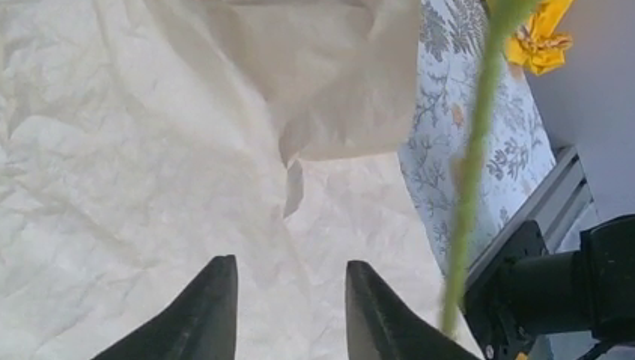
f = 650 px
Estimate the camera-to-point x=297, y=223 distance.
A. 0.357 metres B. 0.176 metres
A
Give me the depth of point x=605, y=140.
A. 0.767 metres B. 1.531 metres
A
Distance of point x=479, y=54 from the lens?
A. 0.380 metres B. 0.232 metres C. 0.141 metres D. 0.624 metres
D
